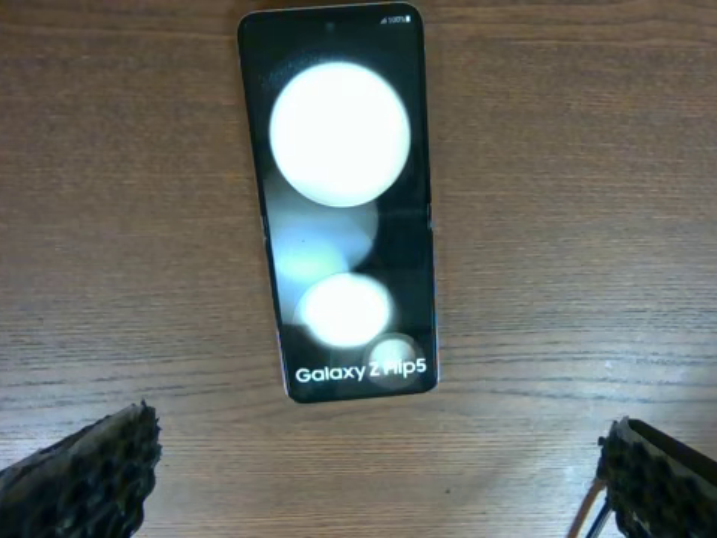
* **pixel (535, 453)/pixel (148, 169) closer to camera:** pixel (148, 169)
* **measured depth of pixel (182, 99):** 201mm
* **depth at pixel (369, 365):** 221mm
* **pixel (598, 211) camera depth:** 209mm
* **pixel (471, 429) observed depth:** 237mm
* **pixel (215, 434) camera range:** 239mm
